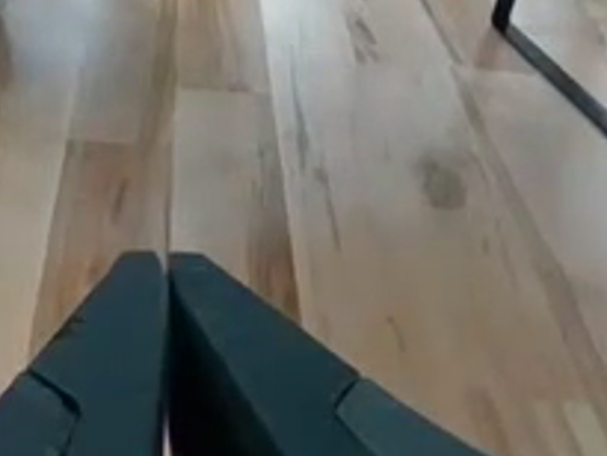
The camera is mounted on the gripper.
Pixel (371, 262): more than 20 inches from the lens or not? Yes or no? No
I'd like the distance from the camera to pixel (321, 134). Measure in inches. 16.6
I want to know how far pixel (575, 182) is from the camera. Measure in inches. 16.9
is pixel (42, 37) behind pixel (93, 309) depth-wise
Yes or no? Yes
How far does pixel (205, 19) lie from the point of view of this shot, in inches? 19.0
